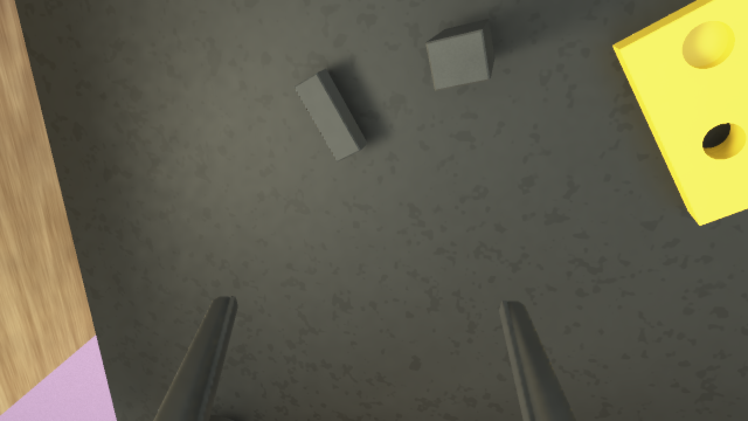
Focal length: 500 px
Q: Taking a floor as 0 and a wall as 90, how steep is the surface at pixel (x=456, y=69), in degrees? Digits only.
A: 0
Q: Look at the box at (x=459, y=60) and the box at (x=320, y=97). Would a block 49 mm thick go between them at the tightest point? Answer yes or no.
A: Yes.
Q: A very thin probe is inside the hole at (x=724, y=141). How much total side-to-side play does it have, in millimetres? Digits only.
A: 20
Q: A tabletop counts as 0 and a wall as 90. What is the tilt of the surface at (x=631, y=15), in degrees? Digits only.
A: 0
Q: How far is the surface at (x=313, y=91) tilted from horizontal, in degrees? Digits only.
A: 0
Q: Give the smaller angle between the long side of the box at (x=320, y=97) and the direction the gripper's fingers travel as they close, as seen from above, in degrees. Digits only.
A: 59
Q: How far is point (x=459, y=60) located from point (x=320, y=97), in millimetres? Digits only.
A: 110
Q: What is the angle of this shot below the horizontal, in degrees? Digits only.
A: 62
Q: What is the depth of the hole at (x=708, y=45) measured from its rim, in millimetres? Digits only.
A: 9
